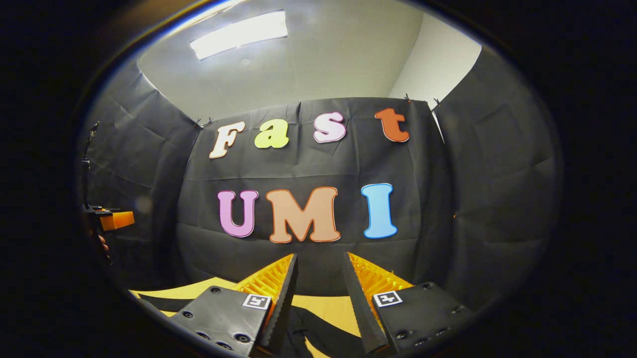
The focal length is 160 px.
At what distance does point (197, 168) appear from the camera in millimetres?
1004

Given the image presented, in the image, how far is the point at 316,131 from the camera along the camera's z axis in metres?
0.977

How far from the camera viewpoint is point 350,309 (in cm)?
50.7

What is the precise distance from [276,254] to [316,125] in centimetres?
91.1

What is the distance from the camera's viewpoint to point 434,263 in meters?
0.644

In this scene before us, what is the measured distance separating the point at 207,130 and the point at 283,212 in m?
1.196

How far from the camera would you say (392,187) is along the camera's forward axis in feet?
2.600

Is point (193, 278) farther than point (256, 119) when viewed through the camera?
No

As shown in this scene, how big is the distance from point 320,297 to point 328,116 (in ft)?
4.026

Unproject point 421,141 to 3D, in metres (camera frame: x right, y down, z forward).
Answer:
(0.680, -0.381, 0.838)

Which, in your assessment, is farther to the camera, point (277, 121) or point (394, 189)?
point (277, 121)

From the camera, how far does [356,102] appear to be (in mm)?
1023

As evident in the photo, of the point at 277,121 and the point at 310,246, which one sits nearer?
the point at 310,246

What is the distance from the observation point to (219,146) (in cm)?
106.8

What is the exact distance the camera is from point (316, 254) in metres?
0.728

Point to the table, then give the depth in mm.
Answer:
[331, 307], 536 mm

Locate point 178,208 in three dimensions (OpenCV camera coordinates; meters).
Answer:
(-0.993, 0.117, 0.881)

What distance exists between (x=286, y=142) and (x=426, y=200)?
3.010 feet
